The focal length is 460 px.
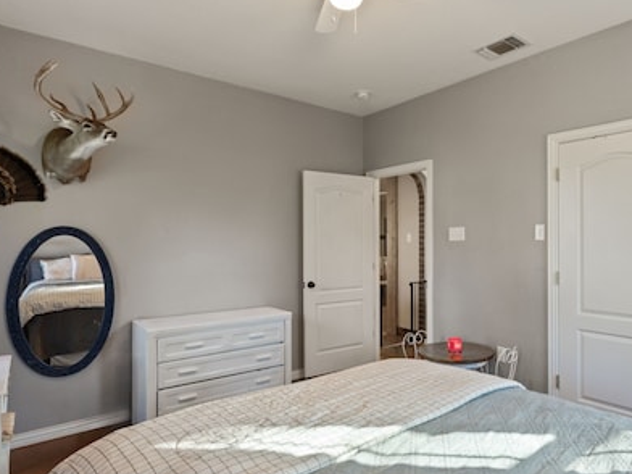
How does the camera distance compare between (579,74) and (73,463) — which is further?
(579,74)

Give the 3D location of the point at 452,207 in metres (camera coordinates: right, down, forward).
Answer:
(1.15, -0.25, 3.71)

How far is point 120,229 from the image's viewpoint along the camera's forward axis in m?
3.54

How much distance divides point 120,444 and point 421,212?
15.9 ft

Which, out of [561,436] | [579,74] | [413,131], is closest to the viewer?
[561,436]

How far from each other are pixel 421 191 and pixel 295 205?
220cm

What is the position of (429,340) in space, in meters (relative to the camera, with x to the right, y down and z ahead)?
(1.00, 0.90, 3.85)

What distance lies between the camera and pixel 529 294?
10.1 feet

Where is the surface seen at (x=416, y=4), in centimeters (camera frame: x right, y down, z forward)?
(57, -129, 250)

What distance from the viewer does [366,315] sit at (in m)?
4.48

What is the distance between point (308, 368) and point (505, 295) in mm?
1862

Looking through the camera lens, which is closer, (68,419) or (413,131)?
(68,419)

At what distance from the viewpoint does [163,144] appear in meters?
3.70

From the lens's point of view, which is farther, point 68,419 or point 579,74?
point 68,419

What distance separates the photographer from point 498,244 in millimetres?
3304

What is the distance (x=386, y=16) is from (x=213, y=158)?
1.85 m

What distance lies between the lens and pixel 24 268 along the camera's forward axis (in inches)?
127

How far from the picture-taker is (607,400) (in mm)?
2596

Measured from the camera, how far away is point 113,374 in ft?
11.6

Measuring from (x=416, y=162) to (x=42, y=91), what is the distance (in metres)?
2.75

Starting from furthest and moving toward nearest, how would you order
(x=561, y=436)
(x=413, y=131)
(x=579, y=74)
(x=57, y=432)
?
(x=413, y=131) > (x=57, y=432) > (x=579, y=74) > (x=561, y=436)

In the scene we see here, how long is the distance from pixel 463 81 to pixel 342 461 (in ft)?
10.5

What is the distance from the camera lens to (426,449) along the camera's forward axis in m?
1.33
